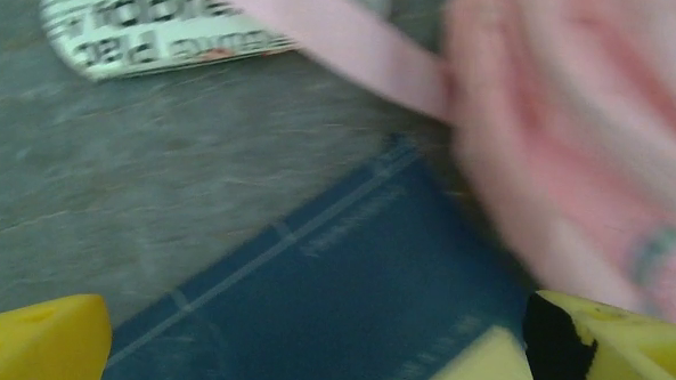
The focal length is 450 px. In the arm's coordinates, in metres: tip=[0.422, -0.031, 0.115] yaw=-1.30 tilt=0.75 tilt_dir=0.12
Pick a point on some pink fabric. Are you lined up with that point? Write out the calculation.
Pink fabric: pixel (560, 66)
Going straight down, the gripper lands at: (284, 302)
Gap right in the picture ≈ 0.087 m
Gap up in the picture ≈ 0.075 m
Picture right, in the arm's axes = (cos(yaw), sin(yaw)) = (cos(-1.30), sin(-1.30)) = (0.267, -0.964)
Picture up, in the arm's axes = (-sin(yaw), cos(yaw)) = (0.964, 0.267)
Move = gap right · picture right + gap up · picture up = 0.087 · (0.267, -0.964) + 0.075 · (0.964, 0.267) = (0.096, -0.064) m
Target = tip + move = (0.422, -0.031) + (0.096, -0.064) = (0.518, -0.095) m
Length of the move = √(0.096² + (-0.064)²) = 0.115 m
Lined up (within 0.02 m)? 0.115 ≥ 0.02, so no
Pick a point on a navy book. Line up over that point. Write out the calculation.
Navy book: pixel (368, 309)
Going straight down, the gripper lands at: (284, 302)
Gap right in the picture ≈ 0.033 m
Gap up in the picture ≈ -0.003 m
Picture right, in the arm's axes = (cos(yaw), sin(yaw)) = (cos(-1.30), sin(-1.30)) = (0.267, -0.964)
Picture up, in the arm's axes = (-sin(yaw), cos(yaw)) = (0.964, 0.267)
Move = gap right · picture right + gap up · picture up = 0.033 · (0.267, -0.964) + (-0.003) · (0.964, 0.267) = (0.006, -0.033) m
Target = tip + move = (0.422, -0.031) + (0.006, -0.033) = (0.428, -0.064) m
Length of the move = √(0.006² + (-0.033)²) = 0.034 m
Lined up to begin with (within 0.02 m)? 0.034 ≥ 0.02, so no
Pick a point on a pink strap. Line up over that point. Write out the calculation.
Pink strap: pixel (345, 38)
Going straight down, the gripper lands at: (284, 302)
Gap right in the picture ≈ 0.023 m
Gap up in the picture ≈ 0.106 m
Picture right, in the arm's axes = (cos(yaw), sin(yaw)) = (cos(-1.30), sin(-1.30)) = (0.267, -0.964)
Picture up, in the arm's axes = (-sin(yaw), cos(yaw)) = (0.964, 0.267)
Move = gap right · picture right + gap up · picture up = 0.023 · (0.267, -0.964) + 0.106 · (0.964, 0.267) = (0.108, 0.006) m
Target = tip + move = (0.422, -0.031) + (0.108, 0.006) = (0.530, -0.025) m
Length of the move = √(0.108² + 0.006²) = 0.108 m
Lined up to begin with (within 0.02 m)? 0.108 ≥ 0.02, so no
